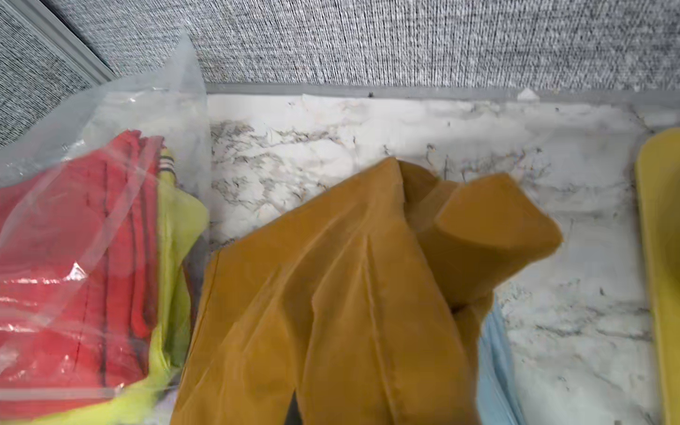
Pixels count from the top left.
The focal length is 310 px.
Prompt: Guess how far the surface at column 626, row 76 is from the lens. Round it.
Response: Its depth is about 31 cm.

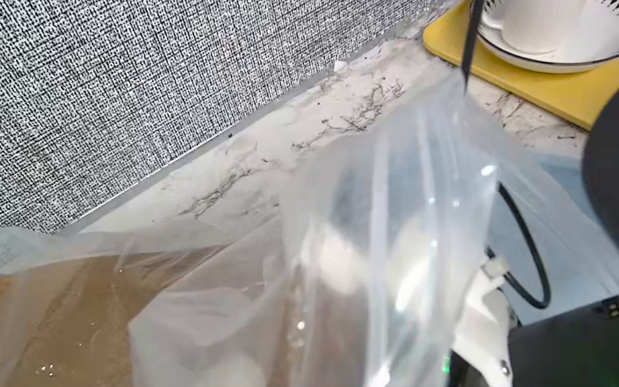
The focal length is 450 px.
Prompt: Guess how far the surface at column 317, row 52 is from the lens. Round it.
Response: Its depth is about 66 cm.

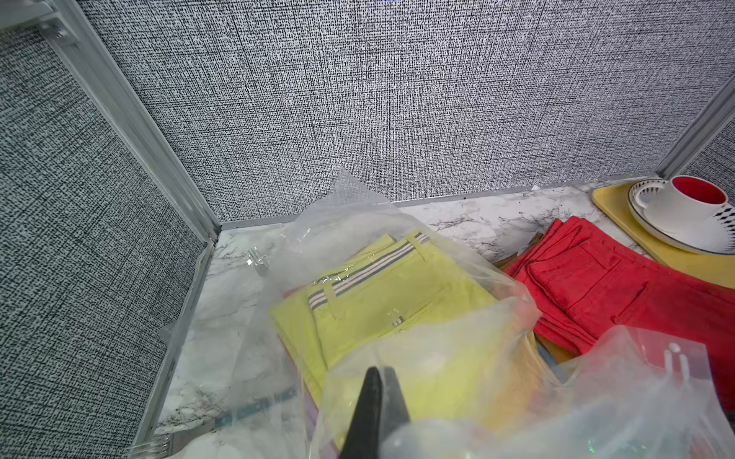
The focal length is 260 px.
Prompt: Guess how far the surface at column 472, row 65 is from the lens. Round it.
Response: Its depth is about 47 cm.

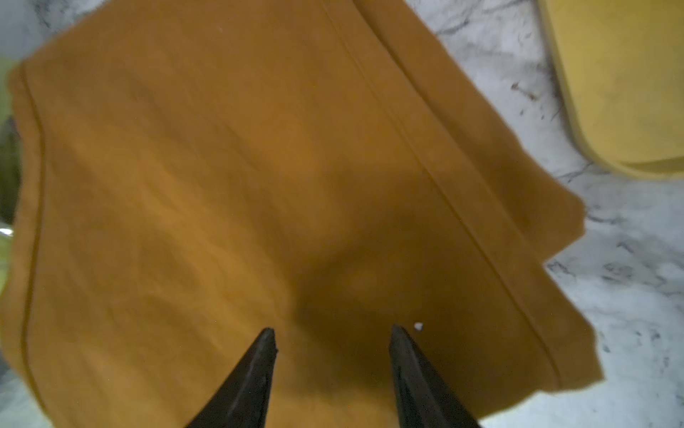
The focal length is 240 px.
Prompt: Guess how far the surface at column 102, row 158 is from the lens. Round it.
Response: Its depth is about 13 cm.

